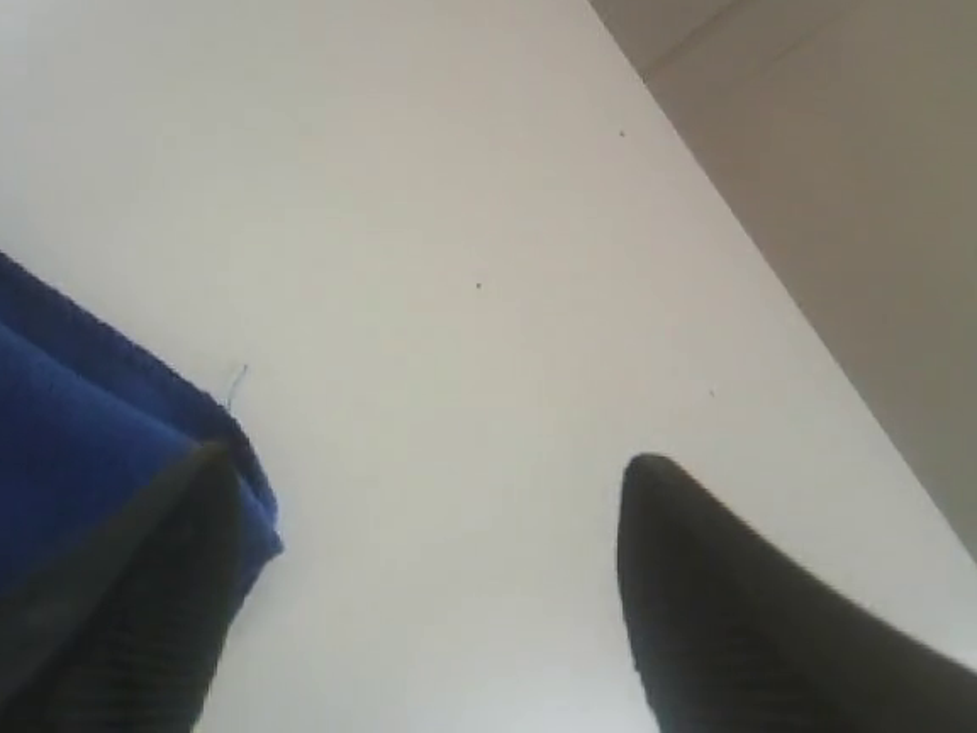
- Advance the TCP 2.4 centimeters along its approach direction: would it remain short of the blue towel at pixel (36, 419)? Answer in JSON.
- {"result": true}
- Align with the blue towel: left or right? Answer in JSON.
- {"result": "left"}
